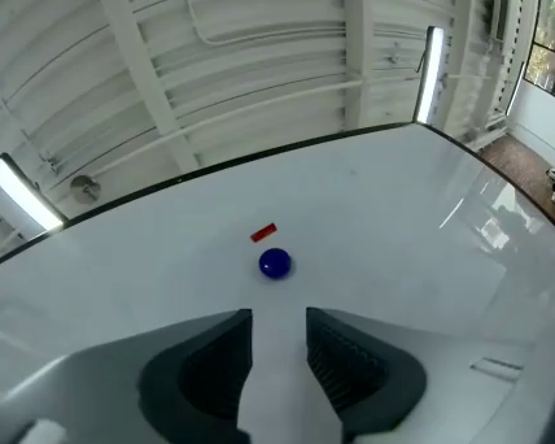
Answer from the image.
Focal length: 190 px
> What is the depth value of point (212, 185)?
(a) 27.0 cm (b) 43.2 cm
a
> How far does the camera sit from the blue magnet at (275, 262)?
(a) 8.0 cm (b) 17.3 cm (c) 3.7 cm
b
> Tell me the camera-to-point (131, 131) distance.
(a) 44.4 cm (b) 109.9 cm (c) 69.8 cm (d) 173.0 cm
b
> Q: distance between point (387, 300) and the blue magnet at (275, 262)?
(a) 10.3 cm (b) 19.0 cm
a
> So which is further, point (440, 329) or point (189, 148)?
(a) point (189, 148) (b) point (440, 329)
a
